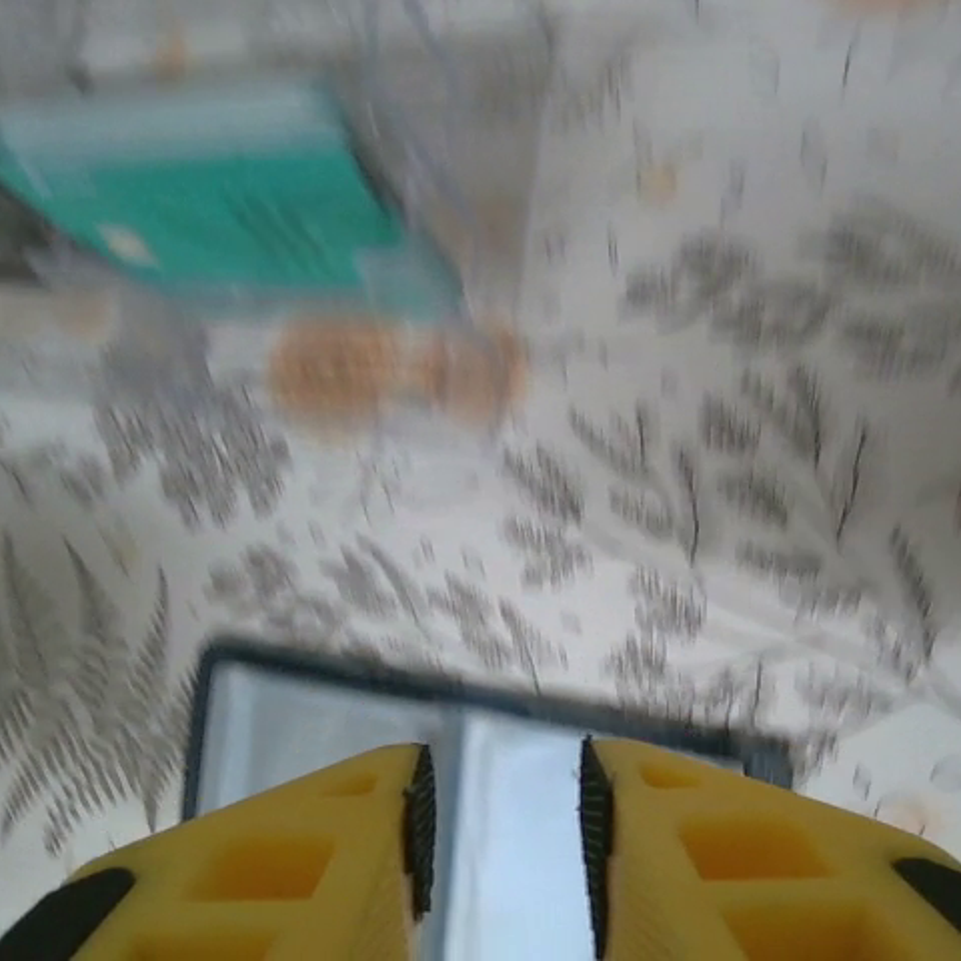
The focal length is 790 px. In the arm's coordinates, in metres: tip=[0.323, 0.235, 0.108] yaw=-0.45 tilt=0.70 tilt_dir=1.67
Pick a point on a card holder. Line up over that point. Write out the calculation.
Card holder: pixel (223, 211)
Going straight down, the gripper lands at: (666, 689)
Offset right in the picture ≈ -0.070 m
Offset up in the picture ≈ 0.099 m
Picture right, in the arm's axes = (cos(yaw), sin(yaw)) = (cos(-0.45), sin(-0.45)) = (0.900, -0.435)
Picture up, in the arm's axes = (-sin(yaw), cos(yaw)) = (0.435, 0.900)
Move = offset right × picture right + offset up × picture up = -0.070 × (0.900, -0.435) + 0.099 × (0.435, 0.900) = (-0.020, 0.120) m
Target = tip + move = (0.323, 0.235) + (-0.020, 0.120) = (0.303, 0.355) m
Length of the move = √((-0.020)² + 0.120²) = 0.122 m
Lined up before the move (within 0.02 m)? 0.122 ≥ 0.02, so no
